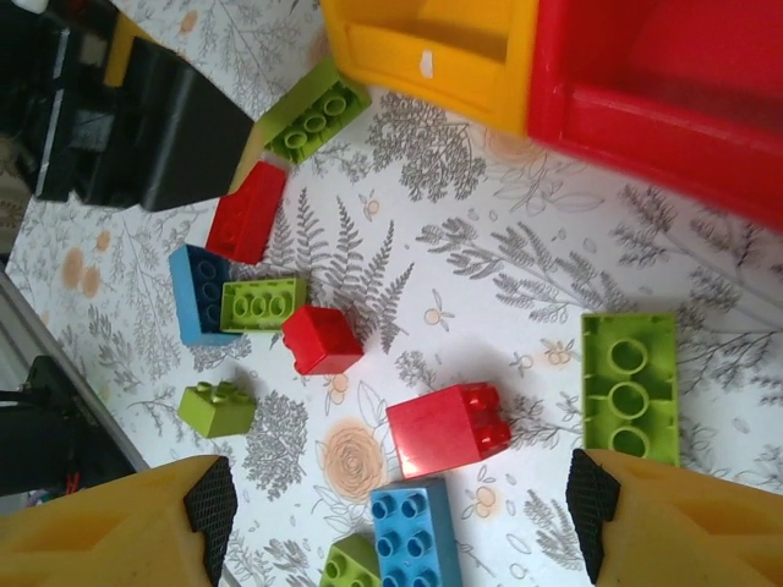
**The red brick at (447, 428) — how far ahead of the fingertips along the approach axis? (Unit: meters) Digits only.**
0.085

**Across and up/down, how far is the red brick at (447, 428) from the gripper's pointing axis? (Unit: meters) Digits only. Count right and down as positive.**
(0.021, 0.062)

